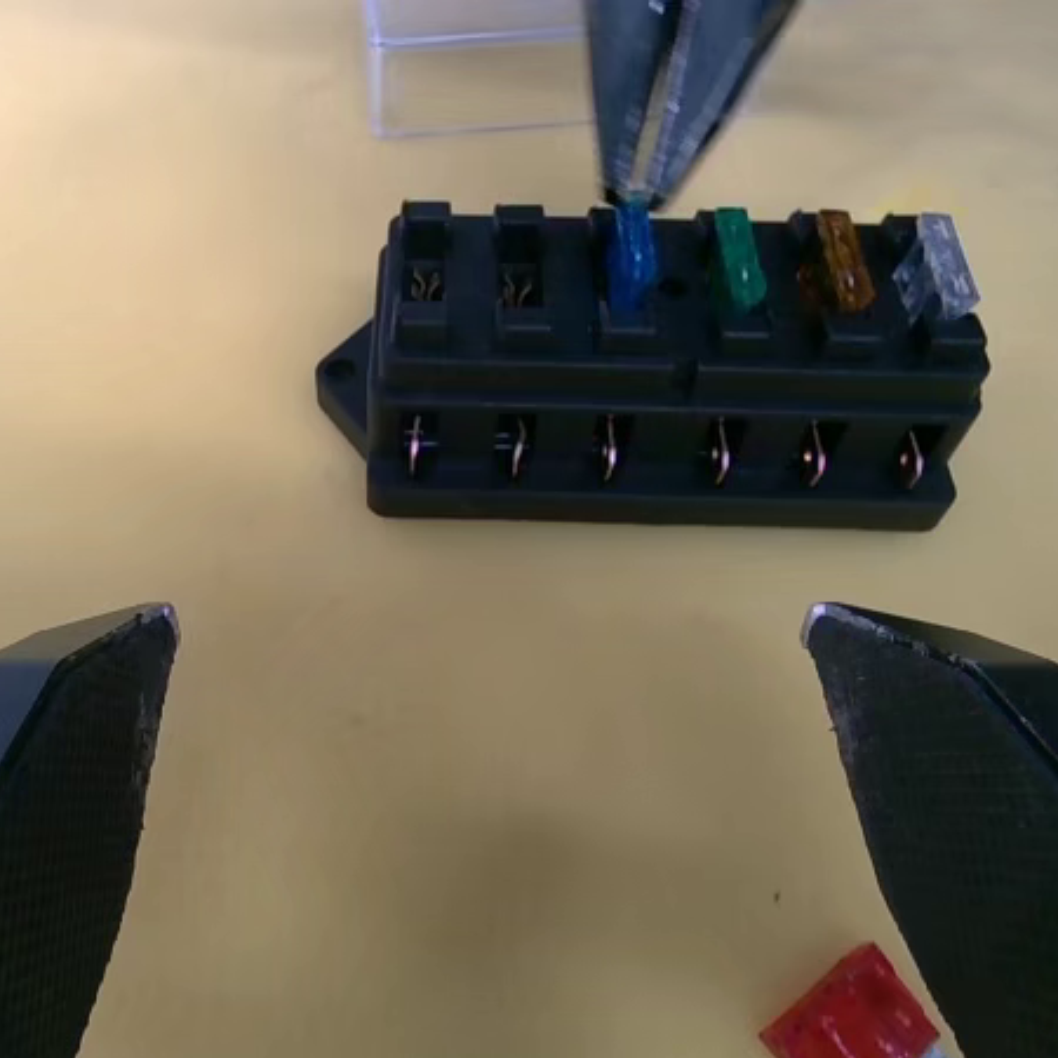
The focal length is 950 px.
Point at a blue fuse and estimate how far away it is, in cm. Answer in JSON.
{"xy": [631, 259], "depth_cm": 14.6}
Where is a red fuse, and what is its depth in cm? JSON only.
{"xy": [856, 1033], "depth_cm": 11.4}
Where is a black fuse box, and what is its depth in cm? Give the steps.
Pixel: (494, 393)
Opposite edges: (328, 356), (986, 375)
Apparent size = sqrt((986 - 328)**2 + (375 - 356)**2) = 658 px
True size ~ 10.9 cm
Distance from the camera = focal length * true size / apparent size = 950 * 10.9 / 658 = 15.7 cm
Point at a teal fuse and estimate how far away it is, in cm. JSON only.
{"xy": [741, 276], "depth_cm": 14.5}
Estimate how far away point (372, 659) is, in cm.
14.8
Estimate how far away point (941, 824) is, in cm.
7.8
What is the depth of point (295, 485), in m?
0.169
